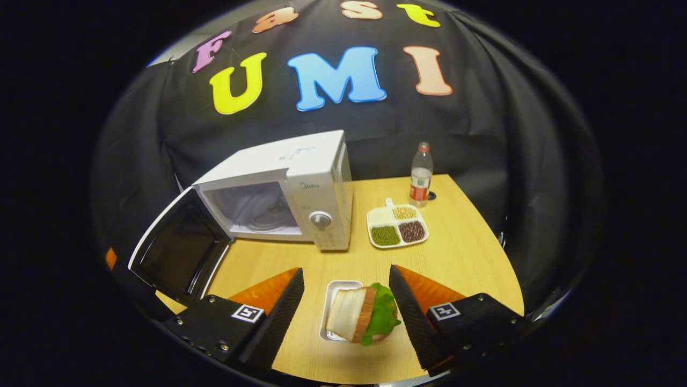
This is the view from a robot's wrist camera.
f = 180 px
Which one is more distant from the lens: the bottle at (421, 172) or the food at (362, 319)? the bottle
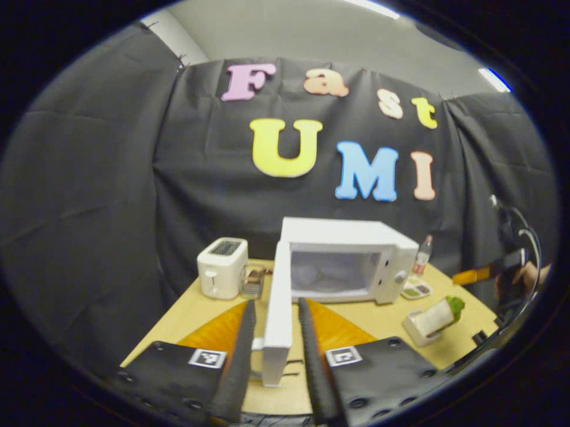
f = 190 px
Which one is more distant from the lens: the point at (304, 235) or the point at (307, 125)? the point at (307, 125)
